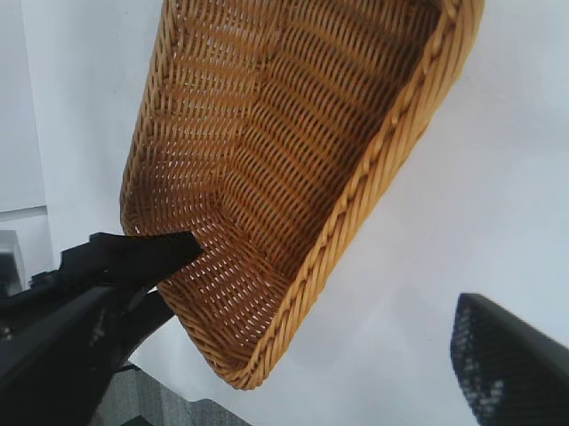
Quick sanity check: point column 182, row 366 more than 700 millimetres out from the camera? no
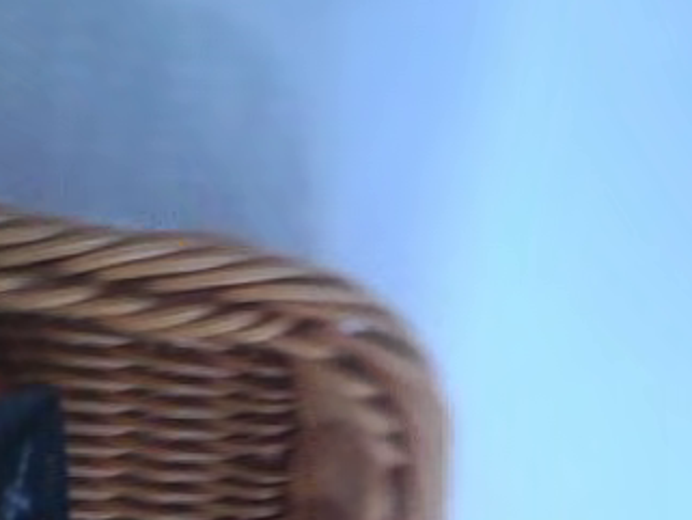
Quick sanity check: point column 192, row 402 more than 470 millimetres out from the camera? no
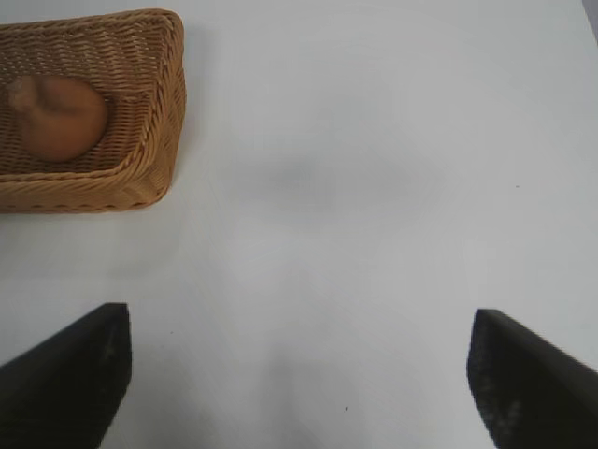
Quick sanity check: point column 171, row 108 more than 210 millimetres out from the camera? yes
